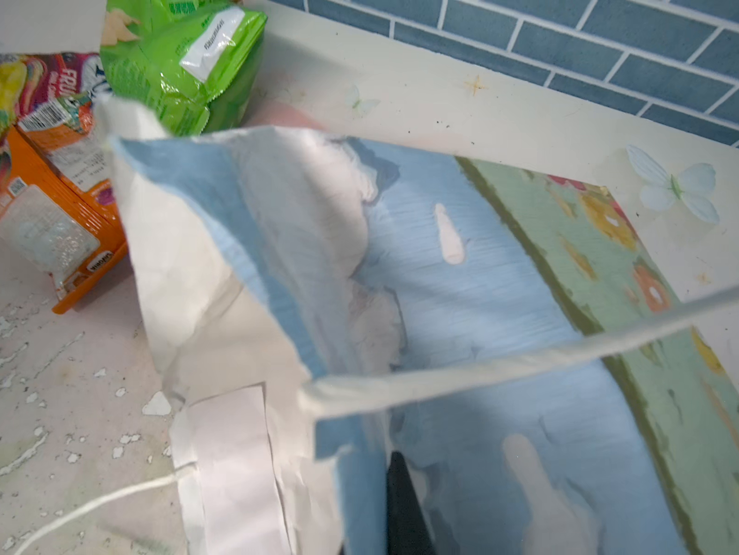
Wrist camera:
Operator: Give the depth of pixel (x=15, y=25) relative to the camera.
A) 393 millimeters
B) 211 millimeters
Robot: A
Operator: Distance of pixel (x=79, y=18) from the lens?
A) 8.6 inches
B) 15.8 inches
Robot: B
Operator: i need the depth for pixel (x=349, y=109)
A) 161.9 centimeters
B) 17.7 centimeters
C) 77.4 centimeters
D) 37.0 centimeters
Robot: D
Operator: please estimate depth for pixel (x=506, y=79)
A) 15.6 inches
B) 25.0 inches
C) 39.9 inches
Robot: A
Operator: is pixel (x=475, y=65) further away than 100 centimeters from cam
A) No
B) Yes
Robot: A
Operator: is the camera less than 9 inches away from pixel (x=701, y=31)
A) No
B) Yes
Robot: A
